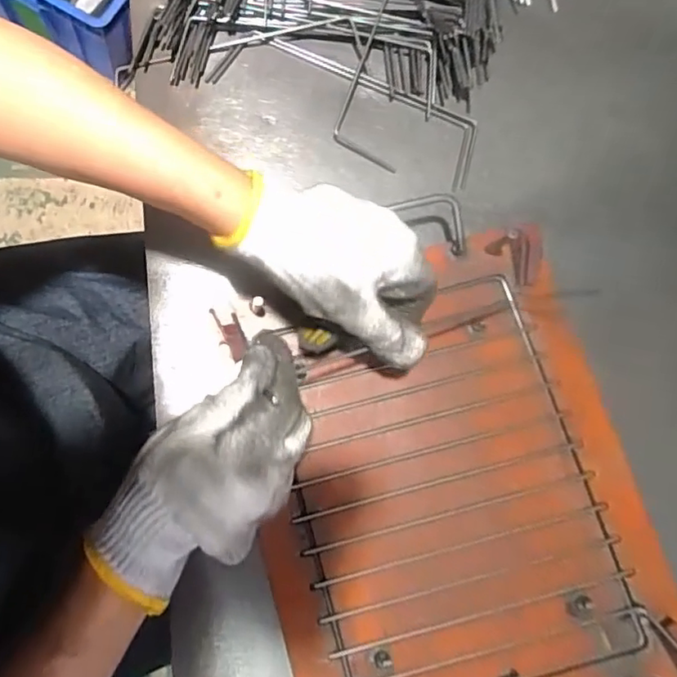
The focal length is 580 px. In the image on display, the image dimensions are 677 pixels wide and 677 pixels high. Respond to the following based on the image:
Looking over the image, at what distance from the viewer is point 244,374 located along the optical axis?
1.033 feet

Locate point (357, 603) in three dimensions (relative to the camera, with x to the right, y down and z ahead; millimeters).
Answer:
(6, 163, 395)

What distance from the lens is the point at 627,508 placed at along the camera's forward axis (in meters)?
0.436

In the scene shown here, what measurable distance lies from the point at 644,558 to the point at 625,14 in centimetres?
41.6

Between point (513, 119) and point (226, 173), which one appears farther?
point (513, 119)

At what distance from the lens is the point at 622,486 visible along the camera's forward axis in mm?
438

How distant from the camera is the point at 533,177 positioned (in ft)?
1.557

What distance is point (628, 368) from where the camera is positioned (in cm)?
45.3

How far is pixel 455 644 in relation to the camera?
40.2 centimetres

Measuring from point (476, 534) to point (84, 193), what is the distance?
3.207 feet

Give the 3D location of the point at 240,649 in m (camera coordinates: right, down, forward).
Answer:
(-0.068, 0.197, 0.390)

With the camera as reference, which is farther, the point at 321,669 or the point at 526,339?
the point at 526,339

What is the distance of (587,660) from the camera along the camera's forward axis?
41.7 centimetres

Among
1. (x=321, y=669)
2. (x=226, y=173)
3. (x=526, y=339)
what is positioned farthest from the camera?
(x=526, y=339)

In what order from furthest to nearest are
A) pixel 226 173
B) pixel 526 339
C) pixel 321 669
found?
pixel 526 339 → pixel 321 669 → pixel 226 173

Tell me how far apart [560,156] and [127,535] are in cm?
41.2

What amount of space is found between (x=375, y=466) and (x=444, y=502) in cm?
4.8

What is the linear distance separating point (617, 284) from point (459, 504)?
195mm

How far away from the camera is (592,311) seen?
1.477 ft

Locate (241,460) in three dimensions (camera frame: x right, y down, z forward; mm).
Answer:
(-51, 59, 291)

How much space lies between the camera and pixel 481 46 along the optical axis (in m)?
0.460

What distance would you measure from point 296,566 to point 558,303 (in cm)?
25.1
